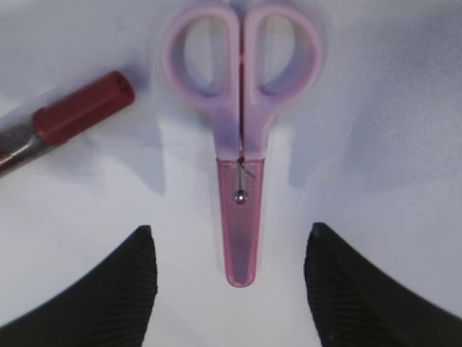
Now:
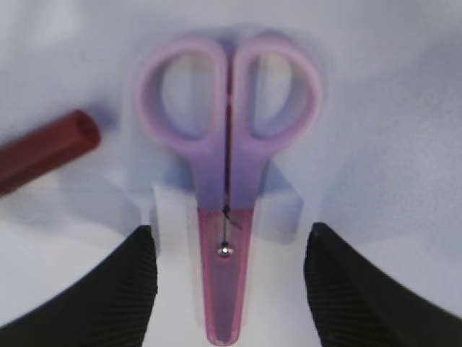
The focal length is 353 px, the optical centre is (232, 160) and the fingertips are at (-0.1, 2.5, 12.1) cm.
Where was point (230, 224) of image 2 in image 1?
[245, 173]
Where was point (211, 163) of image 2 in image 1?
[227, 117]
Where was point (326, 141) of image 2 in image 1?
[329, 97]
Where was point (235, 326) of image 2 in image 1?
[251, 268]
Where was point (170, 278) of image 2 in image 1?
[193, 224]
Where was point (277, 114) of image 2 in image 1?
[283, 73]
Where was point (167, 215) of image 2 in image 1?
[191, 166]
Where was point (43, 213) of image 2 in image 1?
[87, 163]
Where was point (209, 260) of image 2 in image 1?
[227, 206]
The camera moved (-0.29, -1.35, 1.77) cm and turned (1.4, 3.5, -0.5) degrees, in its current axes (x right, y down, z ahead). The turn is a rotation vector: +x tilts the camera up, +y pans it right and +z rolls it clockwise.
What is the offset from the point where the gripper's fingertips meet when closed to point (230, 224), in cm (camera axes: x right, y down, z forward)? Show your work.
Match in image 1: (245, 173)
Lens distortion: small
With the camera's turn undone = (245, 173) rotated by (-1.4, -3.5, 0.5) degrees = (223, 182)
Parallax in y = 182 − 224 = -42 px
Pixels from centre = 182 − 160 = 22 px
Depth = (focal length × move down − pixels from centre × move ahead) / parallax = (353 × (-1.35) − 22 × 1.77) / (-42) = (-476.55 − 38.94) / (-42) = -515.49 / (-42) = 12.3 cm
Right of the camera = (x − centre x) × depth / focal length = (230 − 232) × 12.3 / 353 = -0.1 cm
Down from the camera = (y − centre y) × depth / focal length = (224 − 160) × 12.3 / 353 = 2.2 cm
From the fingertips = (right, down, depth) − fingertips = (-0.1, 2.2, 12.3) − (-0.1, 2.5, 12.1) = (0.0, -0.3, 0.2) cm
Would the fingertips close on that exact spot? yes
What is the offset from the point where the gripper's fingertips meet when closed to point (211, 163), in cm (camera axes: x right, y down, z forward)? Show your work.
Match in image 1: (227, 117)
Lens distortion: small
With the camera's turn undone = (227, 117) rotated by (-1.4, -3.5, 0.5) degrees = (206, 125)
Parallax in y = 125 − 163 = -38 px
Pixels from centre = 125 − 160 = -35 px
Depth = (focal length × move down − pixels from centre × move ahead) / parallax = (353 × (-1.35) − (-35) × 1.77) / (-38) = (-476.55 − (-61.95)) / (-38) = -414.6 / (-38) = 10.9 cm
Right of the camera = (x − centre x) × depth / focal length = (211 − 232) × 10.9 / 353 = -0.6 cm
Down from the camera = (y − centre y) × depth / focal length = (163 − 160) × 10.9 / 353 = 0.1 cm
From the fingertips = (right, down, depth) − fingertips = (-0.6, 0.1, 10.9) − (-0.1, 2.5, 12.1) = (-0.5, -2.4, -1.2) cm
Would the fingertips close on that exact spot? no
